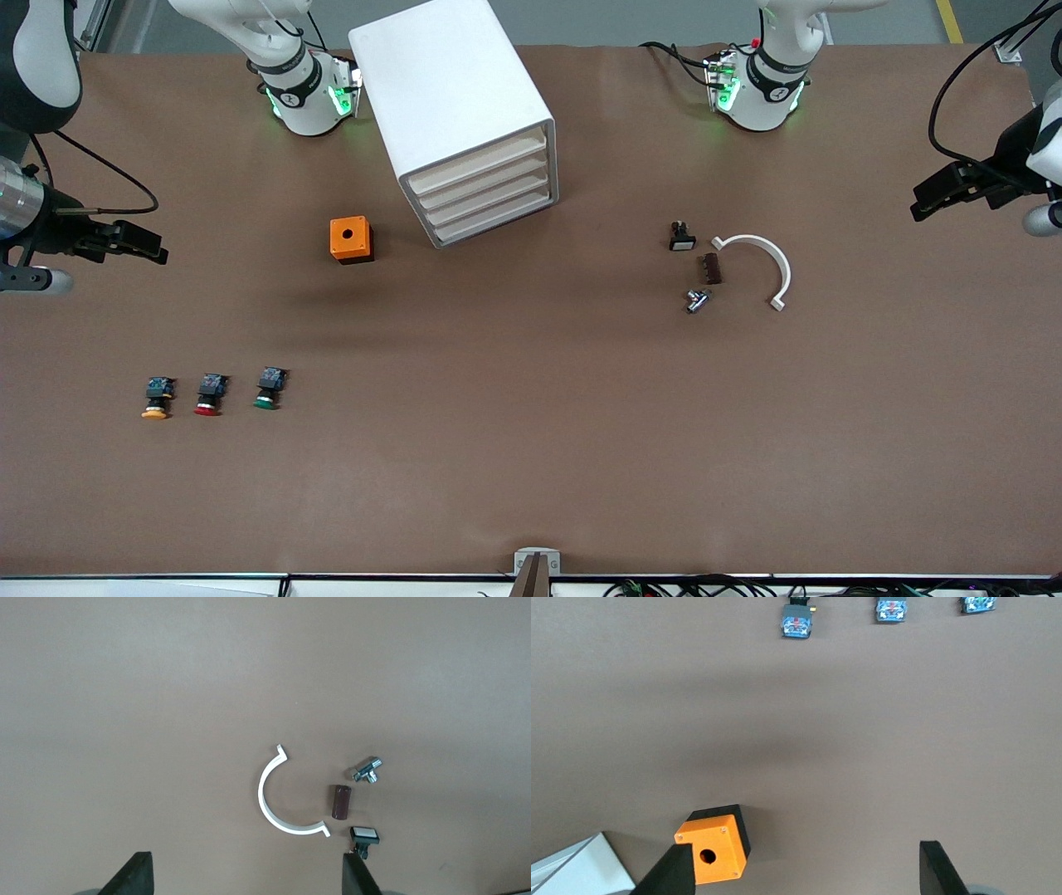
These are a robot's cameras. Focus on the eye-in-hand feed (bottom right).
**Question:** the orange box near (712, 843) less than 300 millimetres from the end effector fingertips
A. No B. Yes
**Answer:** A

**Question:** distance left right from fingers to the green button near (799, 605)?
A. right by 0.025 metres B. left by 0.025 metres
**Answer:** B

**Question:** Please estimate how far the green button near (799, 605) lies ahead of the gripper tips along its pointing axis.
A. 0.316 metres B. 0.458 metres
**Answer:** A

